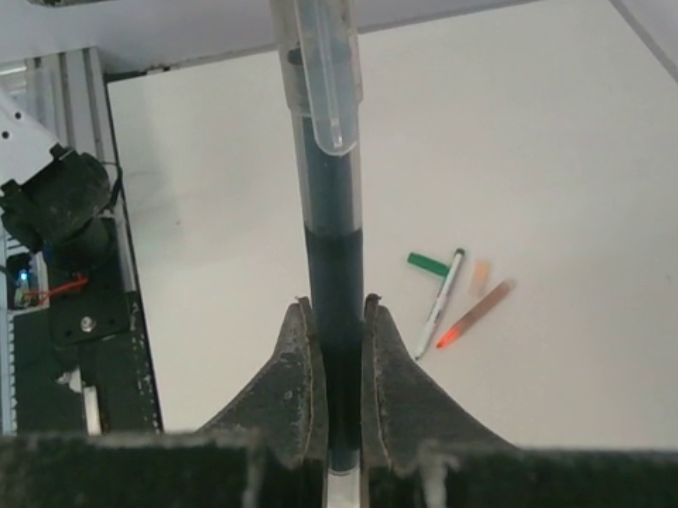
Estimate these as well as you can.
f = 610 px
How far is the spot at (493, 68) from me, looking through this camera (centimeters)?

79.2 centimeters

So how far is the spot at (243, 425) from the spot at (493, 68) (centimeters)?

79.2 centimeters

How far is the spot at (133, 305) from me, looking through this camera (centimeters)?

60.0 centimeters

